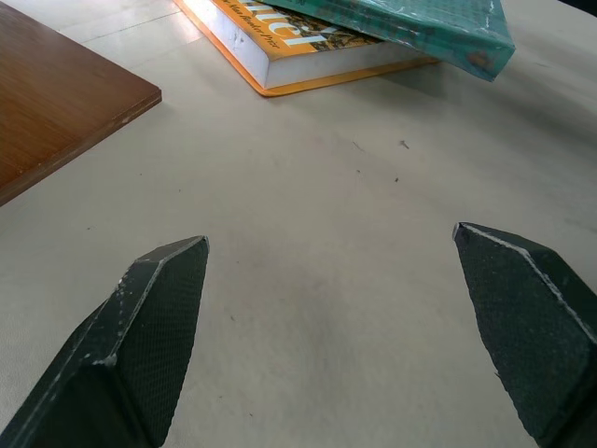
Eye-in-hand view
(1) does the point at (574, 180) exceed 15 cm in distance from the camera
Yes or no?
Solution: yes
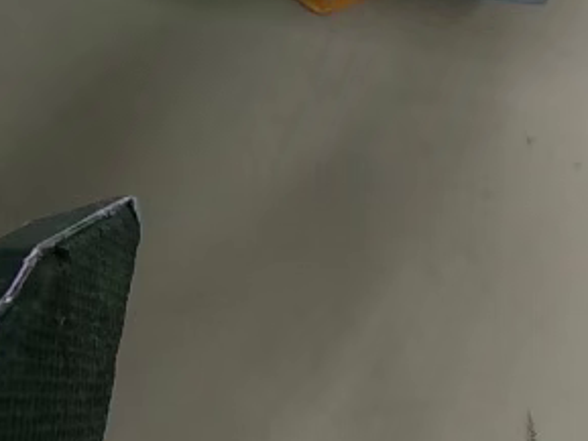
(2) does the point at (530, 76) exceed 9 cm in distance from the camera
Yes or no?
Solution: yes
